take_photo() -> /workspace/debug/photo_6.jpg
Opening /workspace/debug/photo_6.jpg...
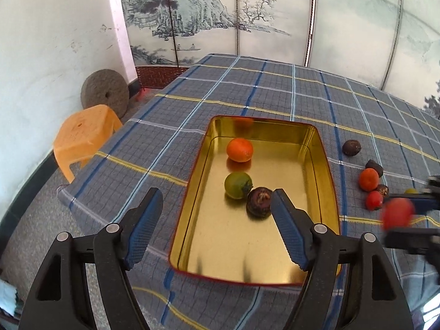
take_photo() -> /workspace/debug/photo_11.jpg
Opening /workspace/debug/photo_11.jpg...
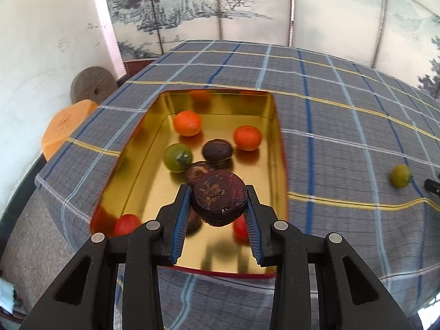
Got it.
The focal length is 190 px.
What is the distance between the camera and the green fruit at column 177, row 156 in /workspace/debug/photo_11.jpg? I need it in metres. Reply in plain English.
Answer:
By my estimate, the green fruit at column 177, row 156 in /workspace/debug/photo_11.jpg is 0.21 m from the camera.
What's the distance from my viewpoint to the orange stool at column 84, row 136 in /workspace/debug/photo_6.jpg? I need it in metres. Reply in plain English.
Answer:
From the lens, the orange stool at column 84, row 136 in /workspace/debug/photo_6.jpg is about 0.62 m away.
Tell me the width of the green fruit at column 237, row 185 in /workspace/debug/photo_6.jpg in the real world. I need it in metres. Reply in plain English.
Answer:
In reality, the green fruit at column 237, row 185 in /workspace/debug/photo_6.jpg is 0.04 m wide.
